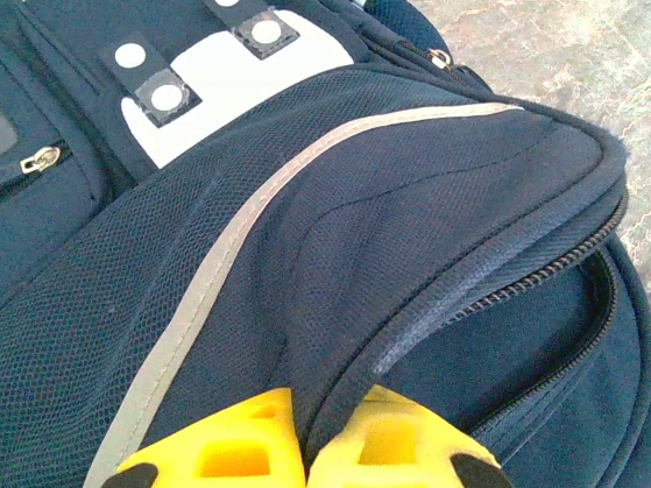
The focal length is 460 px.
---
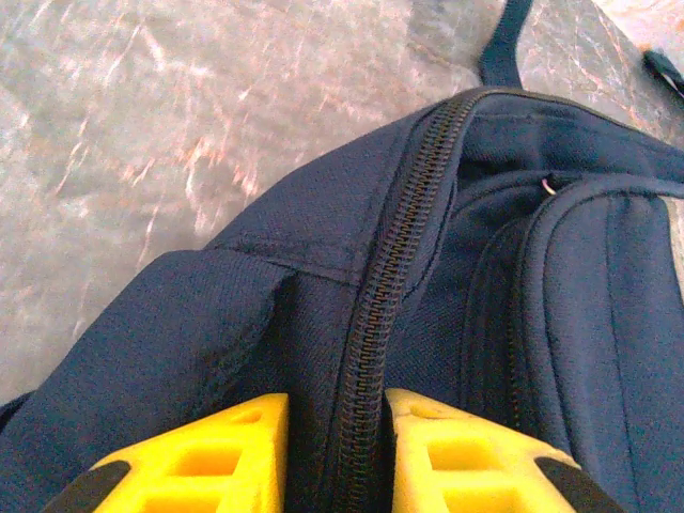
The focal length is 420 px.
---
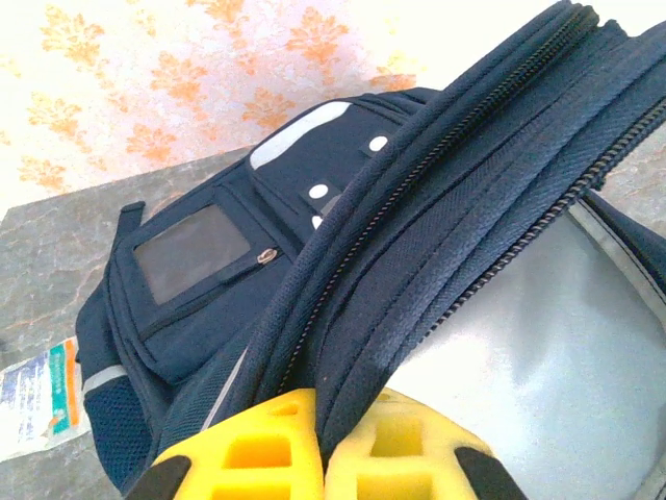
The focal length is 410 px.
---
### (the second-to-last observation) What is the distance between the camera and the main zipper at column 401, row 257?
~3.2 inches.

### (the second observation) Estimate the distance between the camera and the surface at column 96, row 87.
~4.6 inches.

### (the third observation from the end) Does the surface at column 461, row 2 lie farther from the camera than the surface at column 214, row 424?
Yes.

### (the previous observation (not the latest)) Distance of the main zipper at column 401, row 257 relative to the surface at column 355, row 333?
~0.7 inches.

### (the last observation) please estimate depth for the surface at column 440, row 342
~10.1 inches.

